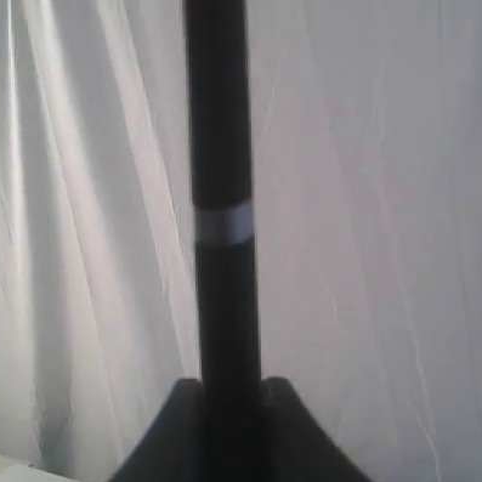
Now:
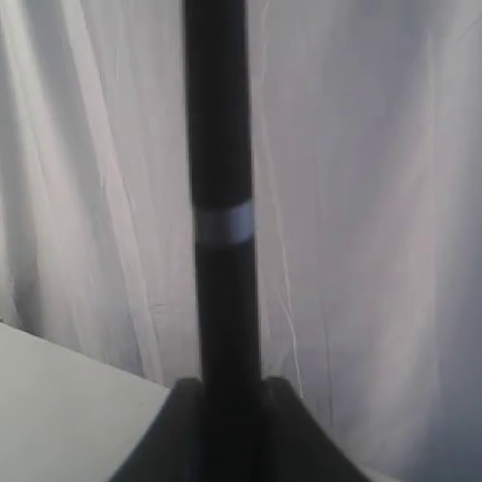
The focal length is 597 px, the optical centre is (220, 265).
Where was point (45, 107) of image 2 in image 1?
[96, 217]
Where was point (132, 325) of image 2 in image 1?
hidden
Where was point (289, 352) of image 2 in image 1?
[431, 481]
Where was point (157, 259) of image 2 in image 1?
hidden
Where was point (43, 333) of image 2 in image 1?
[77, 477]
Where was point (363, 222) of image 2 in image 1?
out of view
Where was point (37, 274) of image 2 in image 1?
[70, 408]
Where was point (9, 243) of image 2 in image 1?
[37, 374]
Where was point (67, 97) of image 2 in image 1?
[124, 203]
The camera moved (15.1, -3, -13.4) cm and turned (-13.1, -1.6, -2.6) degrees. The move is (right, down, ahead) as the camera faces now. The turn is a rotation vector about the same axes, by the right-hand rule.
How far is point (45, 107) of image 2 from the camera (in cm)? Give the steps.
Match in image 1: (96, 217)
Lens distortion: small
Corrected for the turn = (96, 217) rotated by (13.1, 1.6, 2.6) degrees = (114, 70)
Disparity in x = 114 - 45 = 69 px
Pixels from centre = 114 - 220 = -106 px
Depth = (focal length * move right - pixels from centre * move ahead) / disparity = (597 * 15.1 - (-106) * (-13.4)) / 69 = (9014.7 - 1420.4) / 69 = 7594.3 / 69 = 110.1 cm
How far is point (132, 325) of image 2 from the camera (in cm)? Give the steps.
Match in image 1: hidden, so can't triangulate
Estimated depth ~ 114.8 cm
